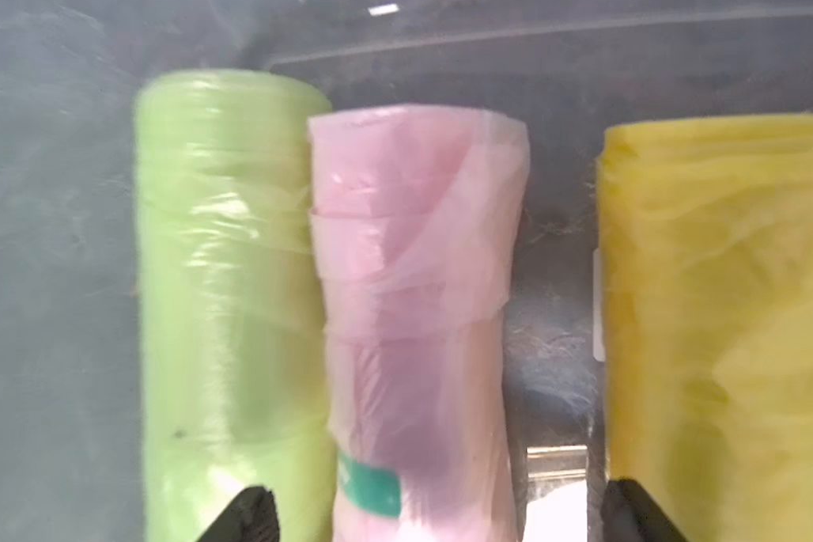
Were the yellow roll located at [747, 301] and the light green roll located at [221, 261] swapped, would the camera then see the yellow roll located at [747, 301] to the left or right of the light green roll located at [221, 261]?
left
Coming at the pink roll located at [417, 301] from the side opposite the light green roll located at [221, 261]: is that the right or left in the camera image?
right
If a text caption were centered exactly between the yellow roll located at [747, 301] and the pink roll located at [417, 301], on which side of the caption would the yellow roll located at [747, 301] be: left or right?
right
